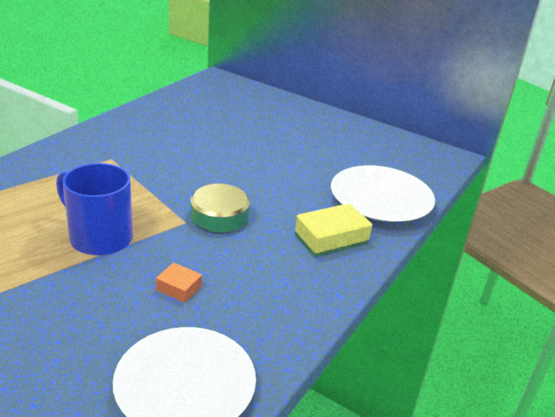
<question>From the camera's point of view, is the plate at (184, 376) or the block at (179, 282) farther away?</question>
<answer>The block is further.</answer>
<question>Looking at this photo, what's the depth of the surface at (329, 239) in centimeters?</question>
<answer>Somewhere near 86.1 centimetres.</answer>
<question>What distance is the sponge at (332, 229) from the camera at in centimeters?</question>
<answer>About 86.6 centimetres from the camera.</answer>
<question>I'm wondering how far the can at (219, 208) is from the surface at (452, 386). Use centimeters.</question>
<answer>About 116.2 centimetres apart.</answer>
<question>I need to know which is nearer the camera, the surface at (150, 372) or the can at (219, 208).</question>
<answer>That's the surface at (150, 372).</answer>
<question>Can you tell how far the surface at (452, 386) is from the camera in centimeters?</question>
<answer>Roughly 176.9 centimetres from the viewpoint.</answer>
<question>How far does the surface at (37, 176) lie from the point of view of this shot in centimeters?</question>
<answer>Around 97.8 centimetres.</answer>
